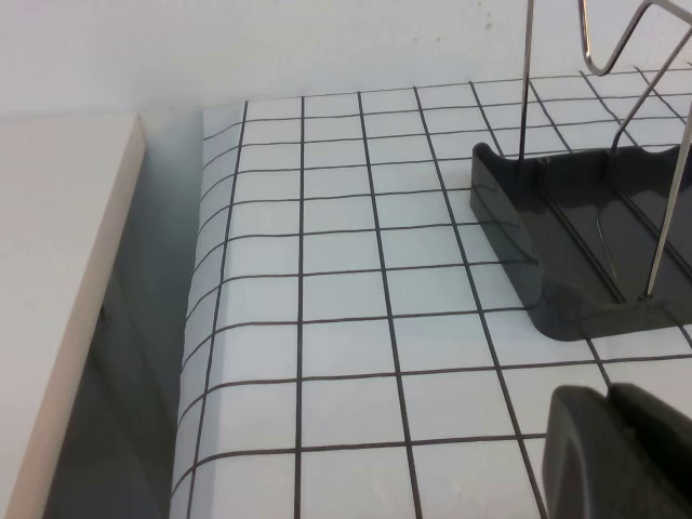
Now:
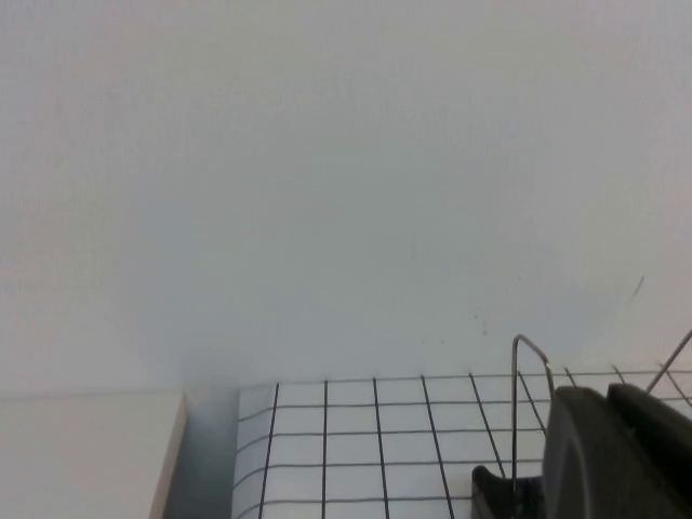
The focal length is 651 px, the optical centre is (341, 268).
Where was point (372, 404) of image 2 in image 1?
[356, 114]
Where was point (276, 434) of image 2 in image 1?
[246, 144]
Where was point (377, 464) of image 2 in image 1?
[363, 165]
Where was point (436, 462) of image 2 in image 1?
[430, 160]
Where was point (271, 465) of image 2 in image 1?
[241, 171]
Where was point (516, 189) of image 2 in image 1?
out of view
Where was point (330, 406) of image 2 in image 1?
[307, 117]
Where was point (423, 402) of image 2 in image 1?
[415, 109]
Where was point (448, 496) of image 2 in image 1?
[443, 188]
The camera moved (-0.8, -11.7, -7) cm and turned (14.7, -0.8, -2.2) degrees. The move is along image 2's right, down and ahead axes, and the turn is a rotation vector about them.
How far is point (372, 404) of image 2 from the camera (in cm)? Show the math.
Match in image 1: (356, 114)
Lens distortion: small
Without the rotation = (356, 114) rotated by (-14.7, 0.8, 2.2) degrees = (367, 285)
Parallax in y = 285 - 404 = -119 px
Pixels from centre = 285 - 268 = 17 px
Depth = (focal length * move down - pixels from centre * move ahead) / parallax = (651 * (-11.7) - 17 * (-7)) / (-119) = (-7616.7 - (-119)) / (-119) = -7497.7 / (-119) = 63.0 cm
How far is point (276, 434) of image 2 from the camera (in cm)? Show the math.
Match in image 1: (246, 144)
Lens distortion: small
Without the rotation = (246, 144) rotated by (-14.7, 0.8, 2.2) degrees = (258, 309)
Parallax in y = 309 - 434 = -125 px
Pixels from centre = 309 - 268 = 41 px
Depth = (focal length * move down - pixels from centre * move ahead) / parallax = (651 * (-11.7) - 41 * (-7)) / (-125) = (-7616.7 - (-287)) / (-125) = -7329.7 / (-125) = 58.6 cm
